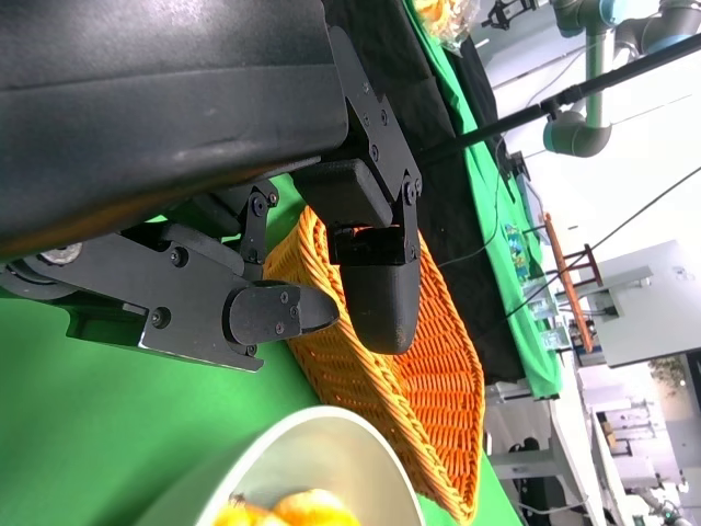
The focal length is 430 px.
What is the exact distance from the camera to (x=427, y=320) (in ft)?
1.553

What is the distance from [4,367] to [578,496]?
4.888 ft

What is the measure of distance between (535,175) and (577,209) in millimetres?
265

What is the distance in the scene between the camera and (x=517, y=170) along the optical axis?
5.188ft

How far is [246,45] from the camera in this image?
0.220ft

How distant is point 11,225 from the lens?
0.048 meters

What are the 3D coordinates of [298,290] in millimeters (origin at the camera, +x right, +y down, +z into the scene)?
(-18, 8, 128)

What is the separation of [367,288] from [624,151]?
204.8 centimetres

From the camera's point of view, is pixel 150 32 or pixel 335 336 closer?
pixel 150 32

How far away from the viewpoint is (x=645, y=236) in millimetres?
1965

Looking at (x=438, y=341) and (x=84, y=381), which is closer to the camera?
(x=84, y=381)

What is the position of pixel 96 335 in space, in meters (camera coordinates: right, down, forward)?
(-0.053, 0.015, 0.086)

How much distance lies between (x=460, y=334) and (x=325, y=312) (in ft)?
1.180

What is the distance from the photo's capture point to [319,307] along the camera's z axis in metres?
0.142

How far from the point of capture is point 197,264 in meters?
0.093

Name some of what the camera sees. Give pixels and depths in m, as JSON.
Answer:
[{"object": "woven basket", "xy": [427, 384], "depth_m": 0.475}]

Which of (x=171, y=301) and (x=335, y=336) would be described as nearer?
(x=171, y=301)

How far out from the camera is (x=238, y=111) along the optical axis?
0.216ft
